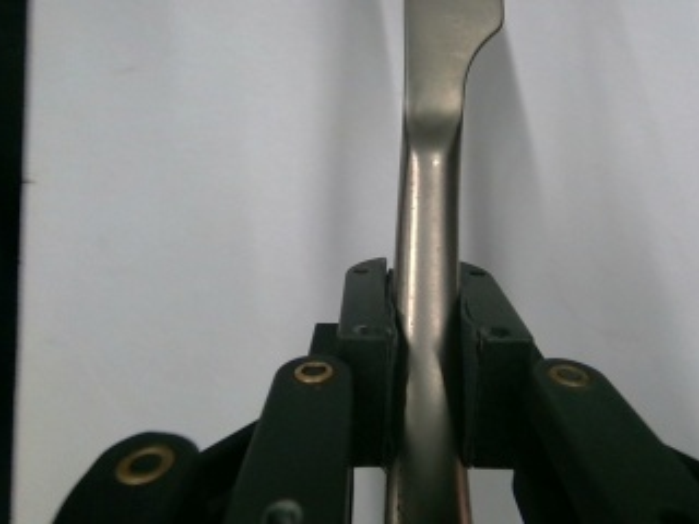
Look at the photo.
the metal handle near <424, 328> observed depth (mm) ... 84
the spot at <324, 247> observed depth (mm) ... 136
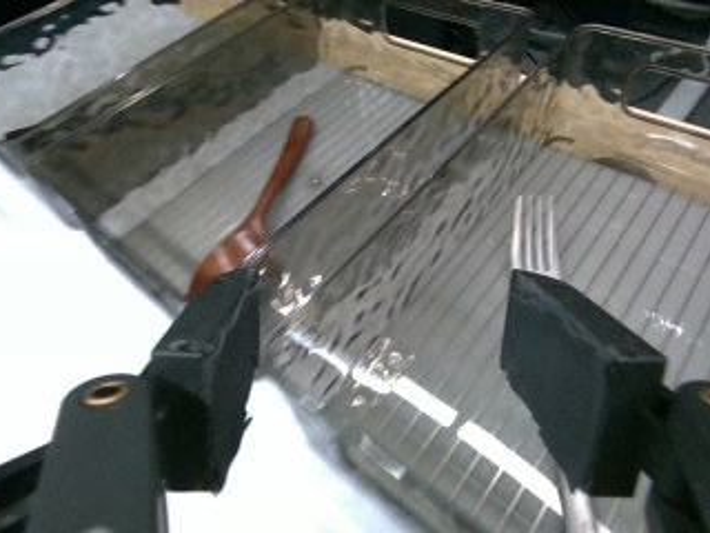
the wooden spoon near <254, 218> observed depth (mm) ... 292
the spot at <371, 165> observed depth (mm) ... 224
